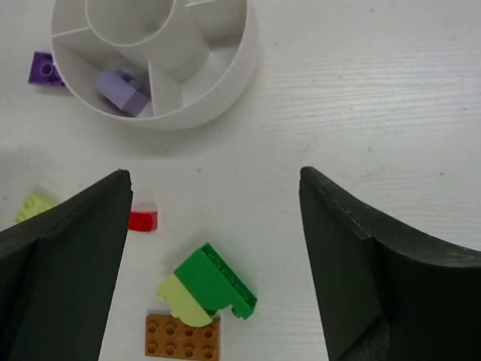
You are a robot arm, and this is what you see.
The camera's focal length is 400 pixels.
Operator: For alignment with the purple lego at x=122, y=93, is a rightward move of the end effector required?
Robot: Nope
Operator: How far are the pincers' tips from the orange-brown brick in centimeters? A rough figure will do. Number only.
Robot: 24
Operator: Going 10 centimetres along the direction the fingers point: short of the purple lego at x=122, y=93 still?
Robot: Yep
